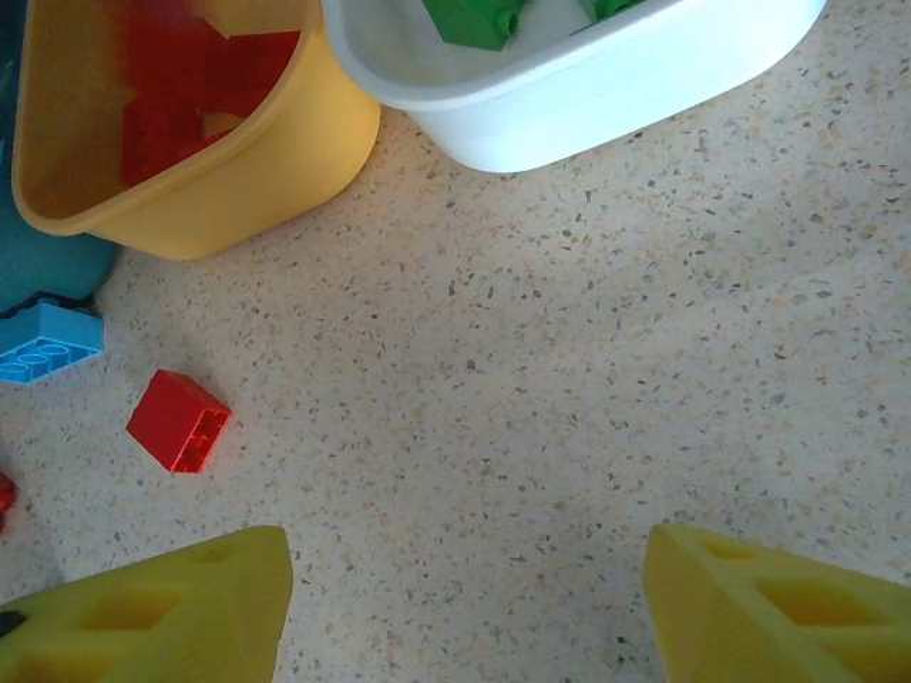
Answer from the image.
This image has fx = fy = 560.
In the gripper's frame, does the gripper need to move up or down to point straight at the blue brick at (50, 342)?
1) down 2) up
1
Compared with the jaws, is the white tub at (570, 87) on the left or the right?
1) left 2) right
2
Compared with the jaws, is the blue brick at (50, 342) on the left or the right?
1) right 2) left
2
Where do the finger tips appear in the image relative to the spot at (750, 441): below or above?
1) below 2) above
1
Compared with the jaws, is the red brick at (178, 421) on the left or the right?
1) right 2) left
2
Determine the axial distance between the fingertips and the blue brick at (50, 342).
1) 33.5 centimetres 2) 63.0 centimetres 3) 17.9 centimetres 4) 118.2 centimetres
3
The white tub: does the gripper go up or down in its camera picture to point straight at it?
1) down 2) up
2
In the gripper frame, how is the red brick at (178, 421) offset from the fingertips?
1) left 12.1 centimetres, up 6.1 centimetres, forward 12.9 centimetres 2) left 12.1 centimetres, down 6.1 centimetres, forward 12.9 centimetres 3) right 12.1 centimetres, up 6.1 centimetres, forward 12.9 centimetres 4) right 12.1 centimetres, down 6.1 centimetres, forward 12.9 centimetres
2
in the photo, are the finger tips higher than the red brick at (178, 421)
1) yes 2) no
2
